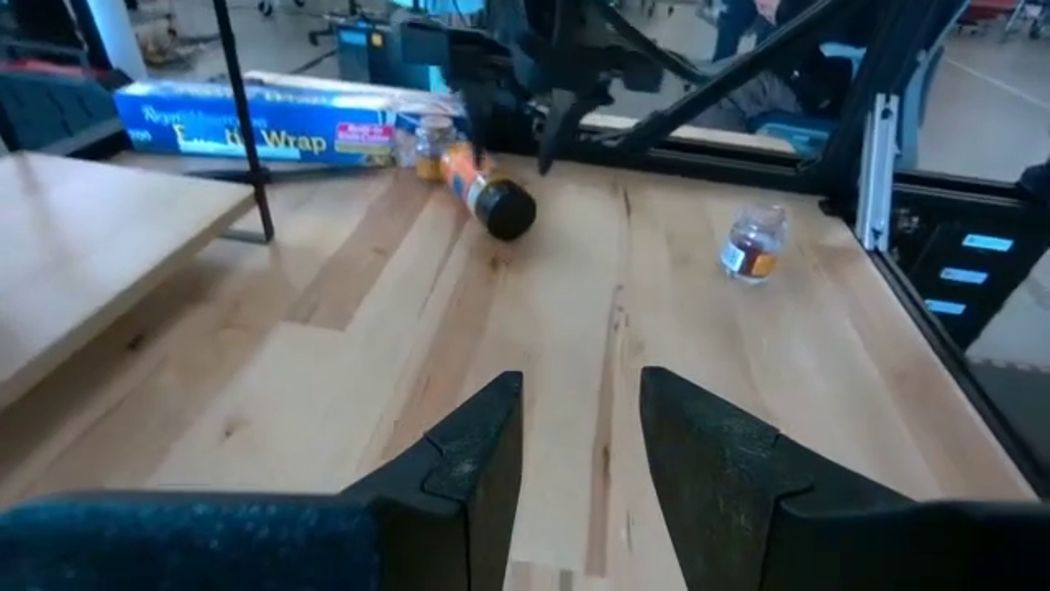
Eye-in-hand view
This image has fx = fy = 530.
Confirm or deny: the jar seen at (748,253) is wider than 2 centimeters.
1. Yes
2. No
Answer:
1
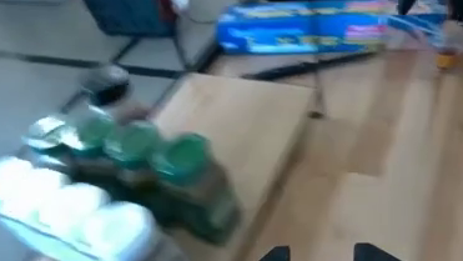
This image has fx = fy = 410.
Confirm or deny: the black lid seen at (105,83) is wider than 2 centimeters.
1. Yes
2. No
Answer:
1
